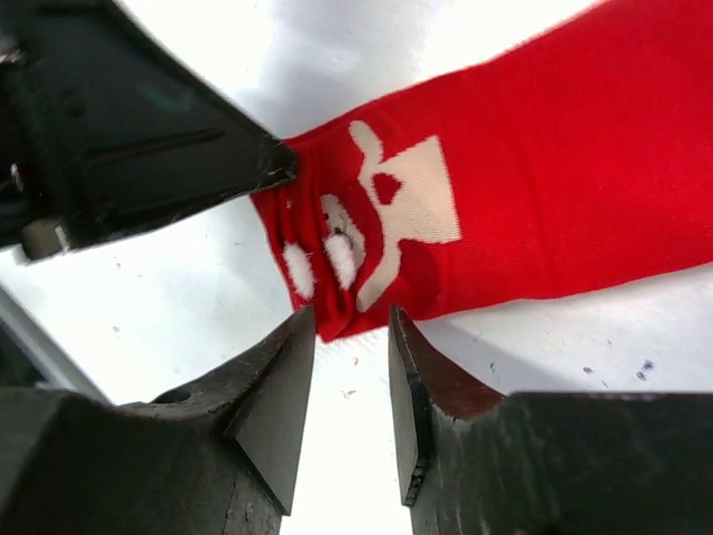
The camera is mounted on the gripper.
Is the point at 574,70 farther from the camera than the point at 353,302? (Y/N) N.
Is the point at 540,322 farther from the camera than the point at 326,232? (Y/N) N.
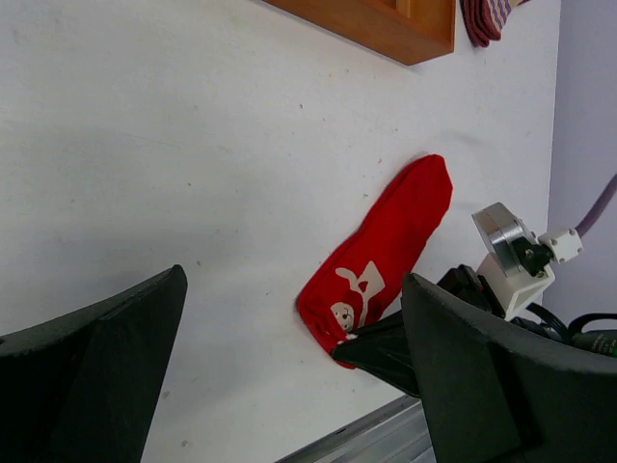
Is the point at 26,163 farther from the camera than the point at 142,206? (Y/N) N.
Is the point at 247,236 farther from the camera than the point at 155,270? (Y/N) Y.
